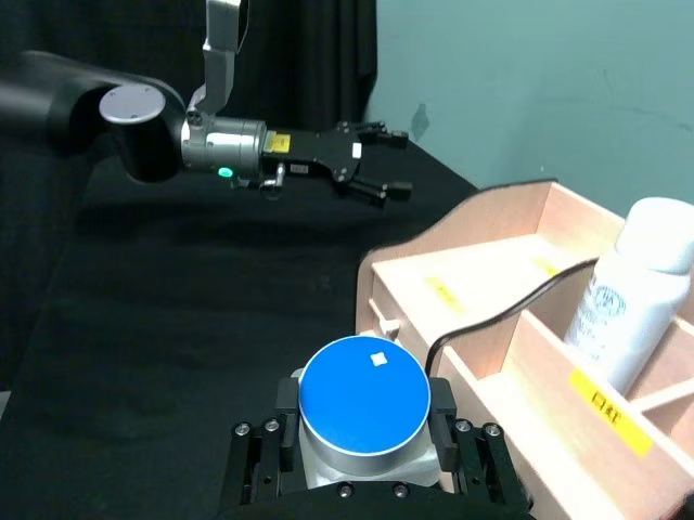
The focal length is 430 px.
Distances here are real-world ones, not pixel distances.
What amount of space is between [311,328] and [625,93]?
409 mm

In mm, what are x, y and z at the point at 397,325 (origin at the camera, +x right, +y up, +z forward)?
(41, -50, 328)

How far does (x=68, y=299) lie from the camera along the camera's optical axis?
1.432 feet

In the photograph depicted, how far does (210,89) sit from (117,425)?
0.280 m

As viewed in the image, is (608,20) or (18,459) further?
(608,20)

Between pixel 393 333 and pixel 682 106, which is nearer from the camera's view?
pixel 393 333

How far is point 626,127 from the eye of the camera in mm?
451

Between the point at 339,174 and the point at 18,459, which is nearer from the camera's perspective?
the point at 18,459

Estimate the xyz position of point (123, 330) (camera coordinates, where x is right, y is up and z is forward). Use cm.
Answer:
(-20.9, -6.7, 40.2)

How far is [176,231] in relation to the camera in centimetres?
55.9

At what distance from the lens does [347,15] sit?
3.019ft

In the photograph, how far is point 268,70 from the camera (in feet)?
3.137

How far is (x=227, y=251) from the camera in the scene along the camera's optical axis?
1.707 feet

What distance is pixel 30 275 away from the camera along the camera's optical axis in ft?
2.929

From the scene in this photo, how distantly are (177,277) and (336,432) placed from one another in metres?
0.383

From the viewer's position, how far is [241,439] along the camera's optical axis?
0.437ft

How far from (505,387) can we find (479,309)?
57mm
